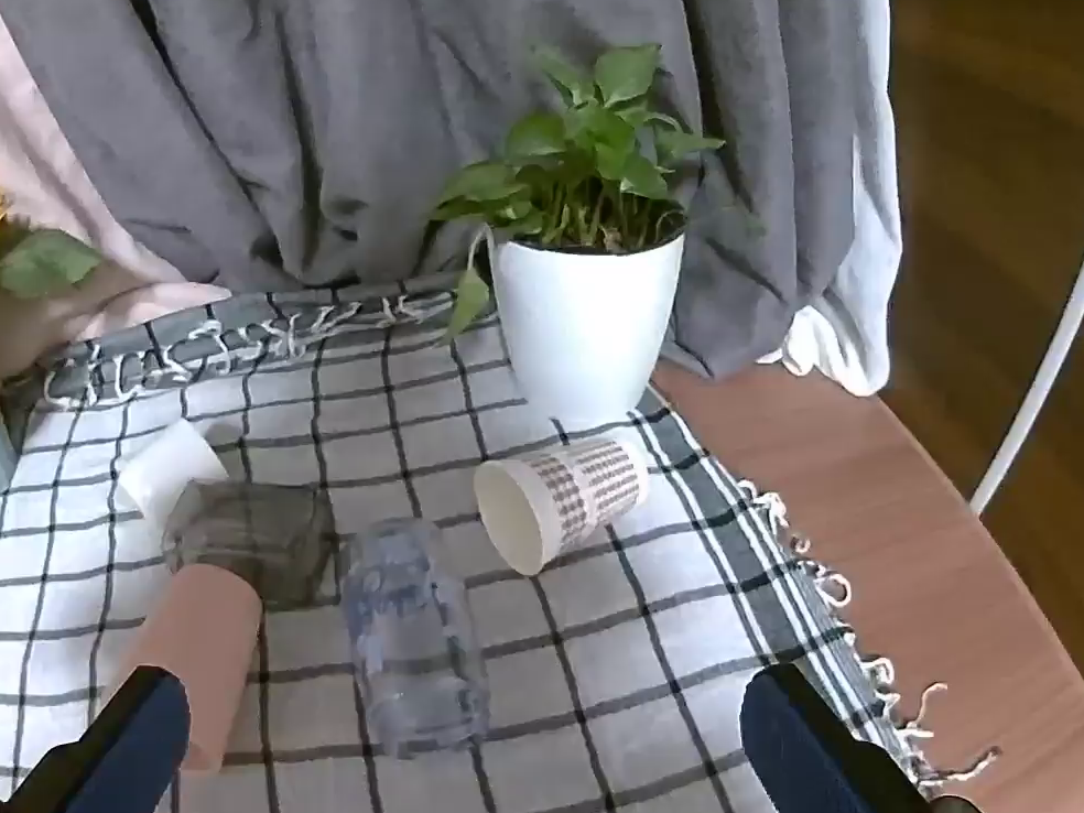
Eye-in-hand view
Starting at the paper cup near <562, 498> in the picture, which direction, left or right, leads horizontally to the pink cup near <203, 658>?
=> Left
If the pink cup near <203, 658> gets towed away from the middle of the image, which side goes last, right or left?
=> Right
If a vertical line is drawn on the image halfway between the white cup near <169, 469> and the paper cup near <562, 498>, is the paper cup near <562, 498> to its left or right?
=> Right
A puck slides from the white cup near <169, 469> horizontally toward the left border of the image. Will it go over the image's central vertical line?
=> No
